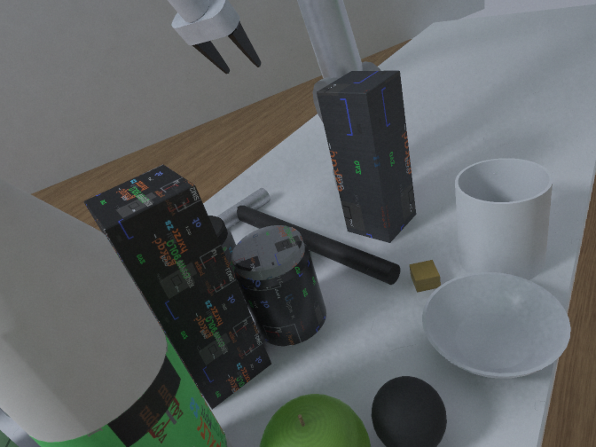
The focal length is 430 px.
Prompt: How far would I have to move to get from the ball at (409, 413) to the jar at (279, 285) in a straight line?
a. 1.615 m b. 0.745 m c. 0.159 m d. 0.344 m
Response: c

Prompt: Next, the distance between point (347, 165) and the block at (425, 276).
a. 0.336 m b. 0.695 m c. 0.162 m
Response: c

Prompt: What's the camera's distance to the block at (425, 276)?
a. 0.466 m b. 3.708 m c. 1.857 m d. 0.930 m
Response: a

